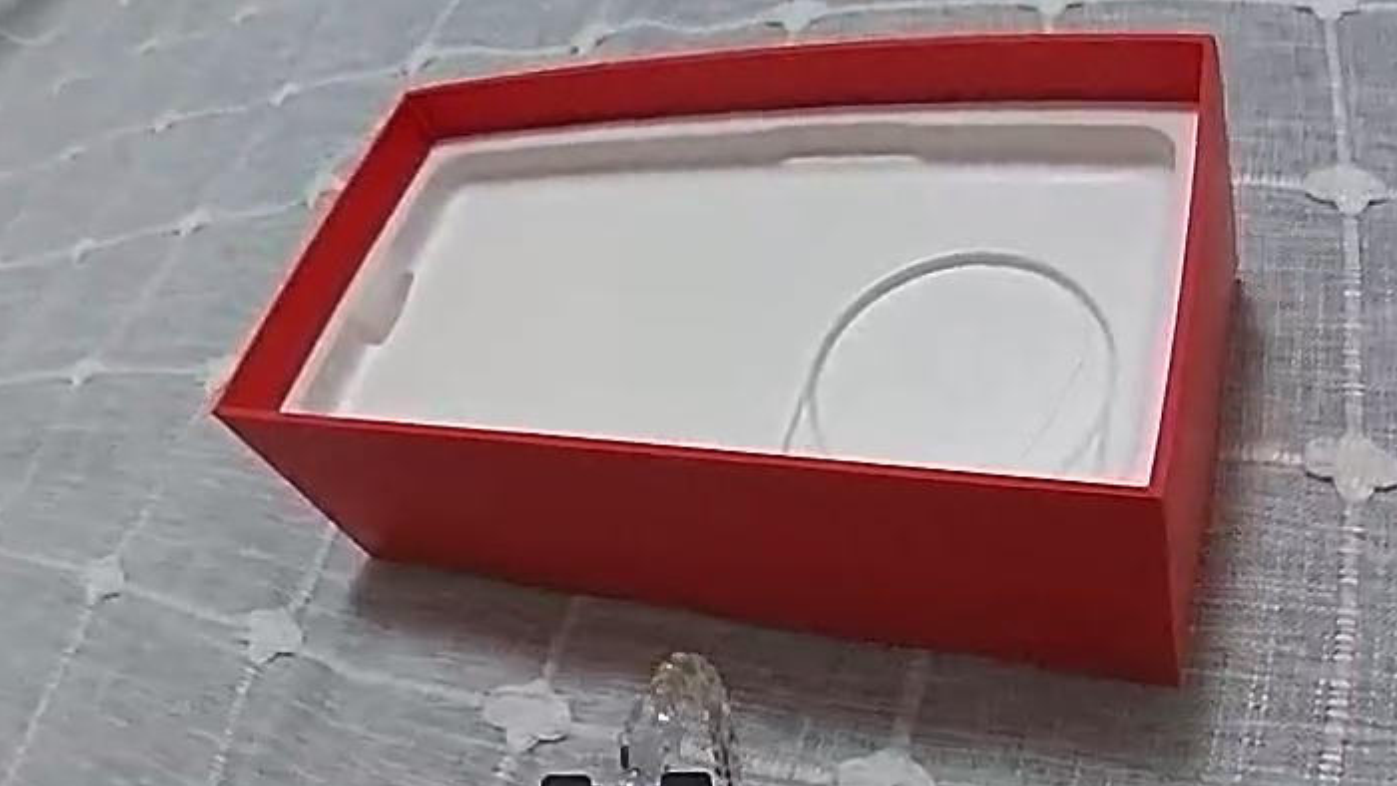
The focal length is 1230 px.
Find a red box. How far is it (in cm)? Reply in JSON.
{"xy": [1048, 569], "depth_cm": 17.2}
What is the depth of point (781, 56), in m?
0.228
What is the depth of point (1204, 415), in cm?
18.3
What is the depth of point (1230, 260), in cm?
21.0
